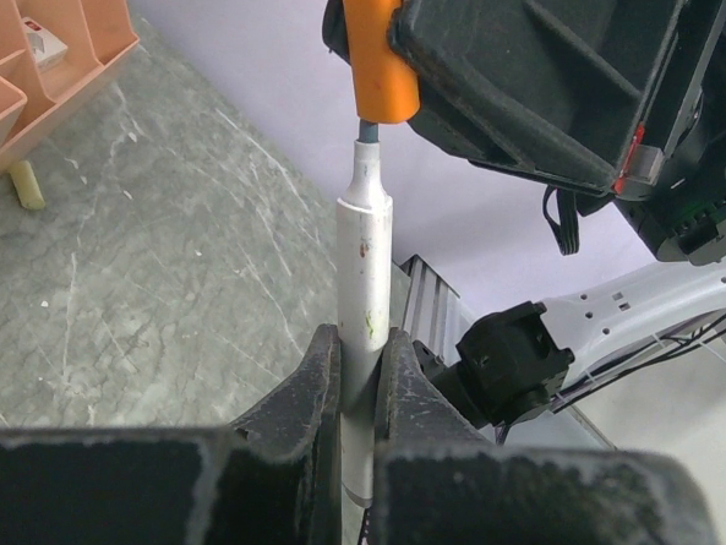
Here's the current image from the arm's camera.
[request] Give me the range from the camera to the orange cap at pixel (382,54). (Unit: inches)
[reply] About 3.6 in.
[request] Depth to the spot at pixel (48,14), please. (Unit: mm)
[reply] It's about 390 mm away.
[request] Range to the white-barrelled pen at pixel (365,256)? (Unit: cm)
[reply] Approximately 11.4 cm.
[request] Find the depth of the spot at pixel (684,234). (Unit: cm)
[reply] The spot at pixel (684,234) sits about 24.7 cm away.
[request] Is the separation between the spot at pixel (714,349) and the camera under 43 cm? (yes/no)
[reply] No.
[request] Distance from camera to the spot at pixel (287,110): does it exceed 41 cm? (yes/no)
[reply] Yes.
